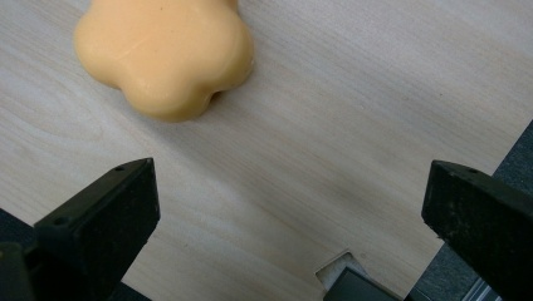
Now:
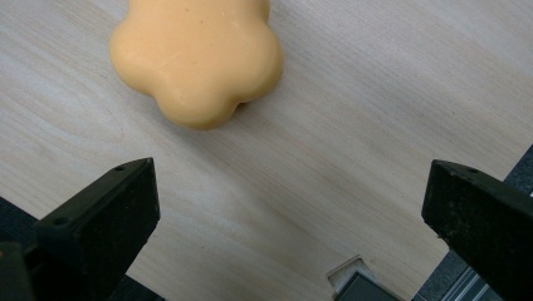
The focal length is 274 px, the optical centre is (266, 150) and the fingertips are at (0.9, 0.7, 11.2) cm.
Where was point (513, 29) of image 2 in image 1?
[511, 9]
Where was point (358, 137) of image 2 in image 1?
[341, 124]
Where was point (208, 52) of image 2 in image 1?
[169, 39]
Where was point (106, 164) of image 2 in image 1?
[87, 163]
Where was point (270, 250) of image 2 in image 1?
[256, 246]
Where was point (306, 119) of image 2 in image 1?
[285, 108]
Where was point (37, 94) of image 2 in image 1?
[17, 96]
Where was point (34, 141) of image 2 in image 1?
[16, 142]
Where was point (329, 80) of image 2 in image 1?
[307, 67]
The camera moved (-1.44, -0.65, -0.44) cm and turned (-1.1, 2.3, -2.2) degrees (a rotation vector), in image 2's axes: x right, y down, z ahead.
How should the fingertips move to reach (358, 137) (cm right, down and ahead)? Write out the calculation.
Same point in image 1: (341, 124)
Lens distortion: small
Without the rotation = (341, 124) rotated by (1.1, -2.3, 2.2) degrees = (330, 122)
Shift in x = 330 − 358 = -28 px
Pixels from centre = 330 − 266 = 64 px
Depth = (focal length × move right − pixels from centre × move ahead) ÷ shift = (274 × (-1.44) − 64 × (-0.44)) ÷ (-28) = (-394.56 − (-28.16)) ÷ (-28) = -366.4 ÷ (-28) = 13.1 cm
Right of the camera = (x − centre x) × depth ÷ focal length = (358 − 266) × 13.1 ÷ 274 = 4.4 cm
Down from the camera = (y − centre y) × depth ÷ focal length = (137 − 150) × 13.1 ÷ 274 = -0.6 cm
From the fingertips = (right, down, depth) − fingertips = (4.4, -0.6, 13.1) − (0.9, 0.7, 11.2) = (3.5, -1.3, 1.9) cm
Between the fingers? no
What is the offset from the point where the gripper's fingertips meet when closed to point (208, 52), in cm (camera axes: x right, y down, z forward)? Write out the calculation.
Same point in image 1: (169, 39)
Lens distortion: small
Without the rotation = (169, 39) rotated by (1.1, -2.3, 2.2) degrees = (160, 27)
Shift in x = 160 − 208 = -48 px
Pixels from centre = 160 − 266 = -106 px
Depth = (focal length × move right − pixels from centre × move ahead) ÷ shift = (274 × (-1.44) − (-106) × (-0.44)) ÷ (-48) = (-394.56 − 46.64) ÷ (-48) = -441.2 ÷ (-48) = 9.2 cm
Right of the camera = (x − centre x) × depth ÷ focal length = (208 − 266) × 9.2 ÷ 274 = -1.9 cm
Down from the camera = (y − centre y) × depth ÷ focal length = (52 − 150) × 9.2 ÷ 274 = -3.3 cm
From the fingertips = (right, down, depth) − fingertips = (-1.9, -3.3, 9.2) − (0.9, 0.7, 11.2) = (-2.8, -4.0, -2.0) cm
Between the fingers? no
